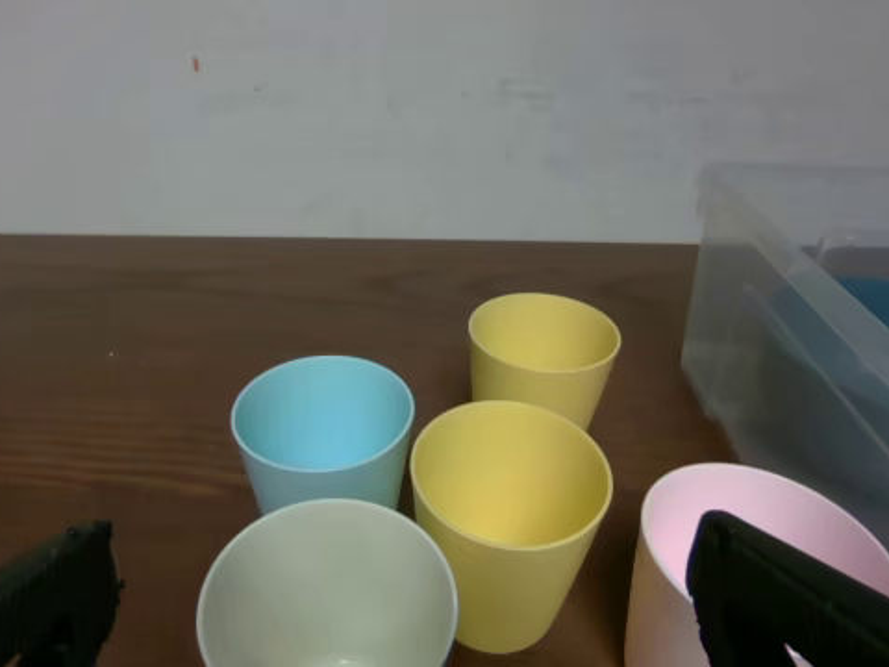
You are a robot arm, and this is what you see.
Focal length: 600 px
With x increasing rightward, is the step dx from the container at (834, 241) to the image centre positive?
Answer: No
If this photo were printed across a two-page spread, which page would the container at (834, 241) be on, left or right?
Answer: Right
